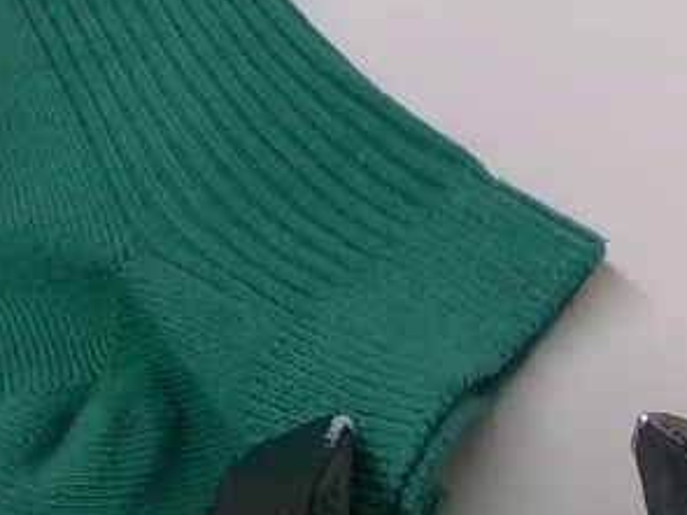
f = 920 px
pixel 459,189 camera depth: 0.12 m
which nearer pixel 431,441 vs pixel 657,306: Pixel 431,441
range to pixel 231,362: 0.11 m
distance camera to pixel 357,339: 0.11 m
